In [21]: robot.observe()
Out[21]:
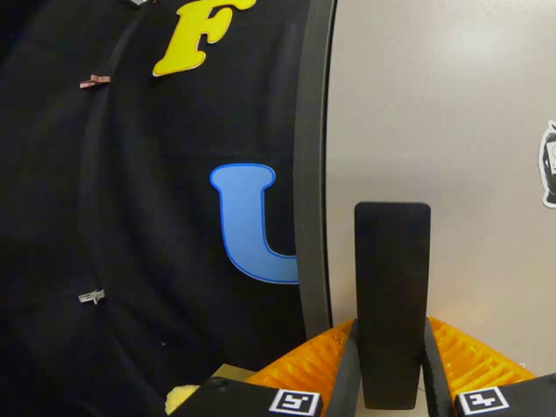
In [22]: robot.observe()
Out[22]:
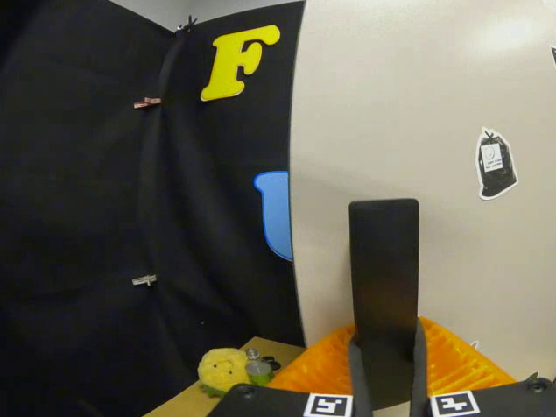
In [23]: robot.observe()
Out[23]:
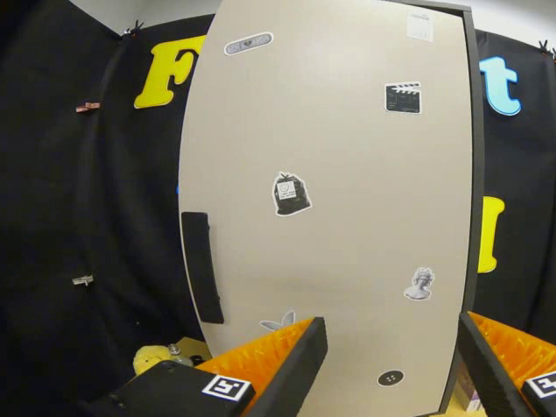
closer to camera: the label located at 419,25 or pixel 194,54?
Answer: The label located at 419,25.
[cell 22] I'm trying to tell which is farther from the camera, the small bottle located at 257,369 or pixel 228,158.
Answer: Pixel 228,158.
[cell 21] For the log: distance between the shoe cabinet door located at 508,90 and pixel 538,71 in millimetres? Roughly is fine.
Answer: Approx. 29 millimeters.
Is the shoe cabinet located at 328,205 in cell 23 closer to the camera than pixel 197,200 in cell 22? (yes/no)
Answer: Yes.
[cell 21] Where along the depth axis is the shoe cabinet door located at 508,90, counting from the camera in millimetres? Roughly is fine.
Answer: Approx. 107 millimeters.
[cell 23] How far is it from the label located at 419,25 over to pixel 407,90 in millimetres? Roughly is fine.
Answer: Approx. 107 millimeters.
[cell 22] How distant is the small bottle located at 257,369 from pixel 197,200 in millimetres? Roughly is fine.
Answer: Approx. 576 millimeters.
